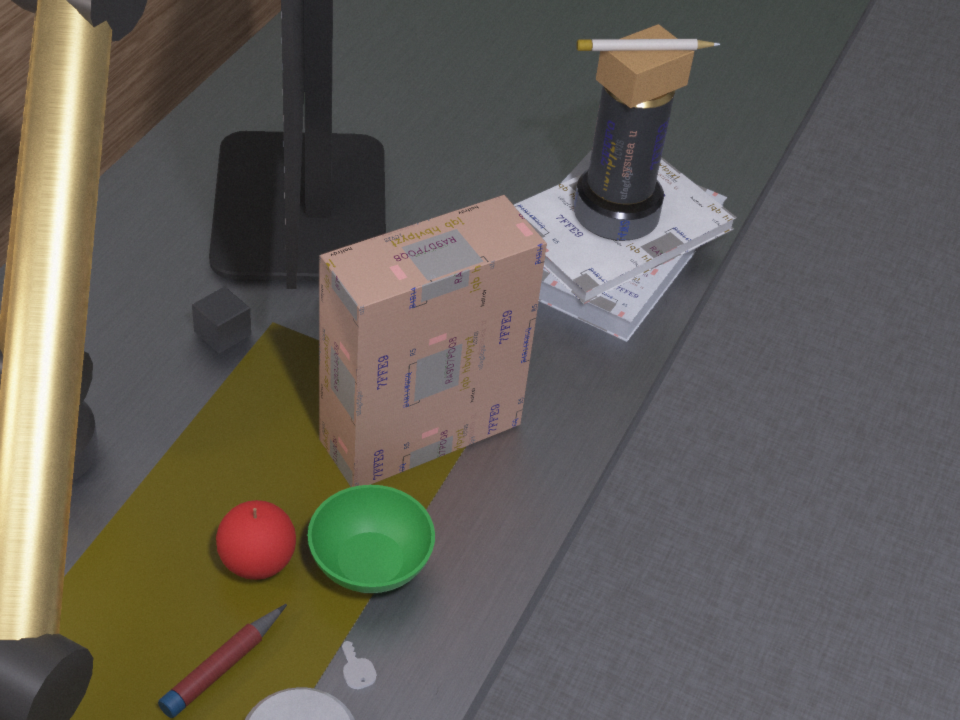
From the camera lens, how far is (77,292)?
1.018 meters

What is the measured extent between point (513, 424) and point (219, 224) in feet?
1.219

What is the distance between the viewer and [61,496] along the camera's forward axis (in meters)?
0.999

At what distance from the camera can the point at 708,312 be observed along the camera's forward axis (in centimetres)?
251.0

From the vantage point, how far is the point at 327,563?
1205 mm

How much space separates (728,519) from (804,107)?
72.3 centimetres

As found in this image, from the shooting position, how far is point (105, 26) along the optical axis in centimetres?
105.0

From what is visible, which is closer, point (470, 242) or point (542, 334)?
point (470, 242)

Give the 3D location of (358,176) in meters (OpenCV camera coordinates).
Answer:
(-0.124, -0.188, 1.545)

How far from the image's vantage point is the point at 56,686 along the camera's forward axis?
0.972m

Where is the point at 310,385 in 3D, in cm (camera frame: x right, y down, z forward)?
(-15.2, 2.3, 135.3)

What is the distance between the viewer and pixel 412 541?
1.227 m

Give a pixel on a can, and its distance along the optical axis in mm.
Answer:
[628,148], 1388 mm

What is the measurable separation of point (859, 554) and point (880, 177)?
892 millimetres

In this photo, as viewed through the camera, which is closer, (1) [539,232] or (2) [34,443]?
(2) [34,443]

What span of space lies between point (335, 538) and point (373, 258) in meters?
0.237

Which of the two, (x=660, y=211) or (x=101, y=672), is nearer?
(x=101, y=672)

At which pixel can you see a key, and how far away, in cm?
[357, 669], 115.2 cm

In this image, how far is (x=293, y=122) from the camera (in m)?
1.130
